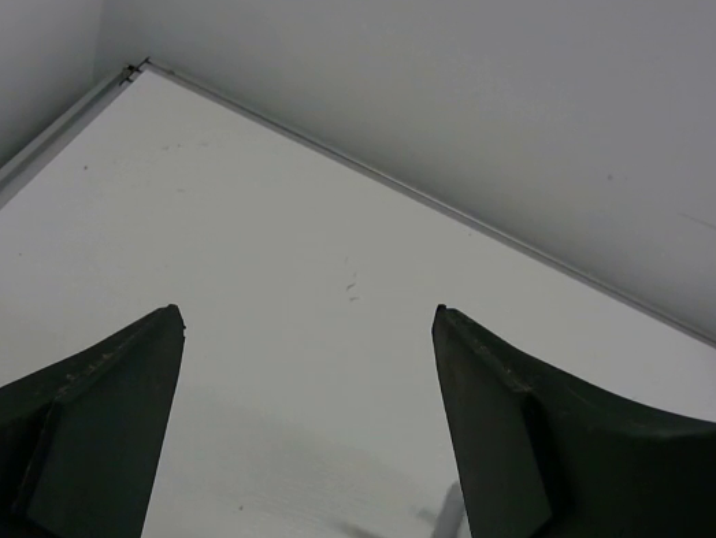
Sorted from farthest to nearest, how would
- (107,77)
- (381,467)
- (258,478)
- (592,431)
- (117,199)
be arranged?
(107,77) → (117,199) → (381,467) → (258,478) → (592,431)

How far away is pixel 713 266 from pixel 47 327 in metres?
0.930

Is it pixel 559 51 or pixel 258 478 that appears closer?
pixel 258 478

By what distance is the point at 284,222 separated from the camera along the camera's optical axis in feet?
2.077

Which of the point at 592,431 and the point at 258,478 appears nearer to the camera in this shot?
the point at 592,431

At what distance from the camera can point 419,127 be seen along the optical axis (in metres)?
0.773

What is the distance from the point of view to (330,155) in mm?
770

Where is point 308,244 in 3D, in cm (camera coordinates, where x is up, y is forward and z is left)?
(2.9, 63.0, 5.9)

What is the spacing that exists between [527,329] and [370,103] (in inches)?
14.78

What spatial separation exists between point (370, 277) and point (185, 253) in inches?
8.50

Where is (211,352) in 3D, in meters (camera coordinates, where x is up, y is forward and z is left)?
(-0.076, 0.487, 0.135)

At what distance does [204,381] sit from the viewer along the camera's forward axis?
46.7 centimetres

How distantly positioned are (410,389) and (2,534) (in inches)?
20.19

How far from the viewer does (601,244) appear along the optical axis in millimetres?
868

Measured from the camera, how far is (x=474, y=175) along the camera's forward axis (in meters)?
0.815

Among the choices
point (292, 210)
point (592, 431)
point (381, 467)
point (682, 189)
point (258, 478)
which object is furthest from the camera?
point (682, 189)

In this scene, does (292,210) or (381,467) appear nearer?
(381,467)

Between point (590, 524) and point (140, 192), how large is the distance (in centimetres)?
57.7

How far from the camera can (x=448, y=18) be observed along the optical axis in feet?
2.186

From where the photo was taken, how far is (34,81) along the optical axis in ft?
2.017

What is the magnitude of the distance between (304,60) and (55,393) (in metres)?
0.711

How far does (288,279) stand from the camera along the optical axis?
58.1 cm

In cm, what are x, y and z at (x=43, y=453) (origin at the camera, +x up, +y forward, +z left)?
(-2.7, 7.7, 4.6)
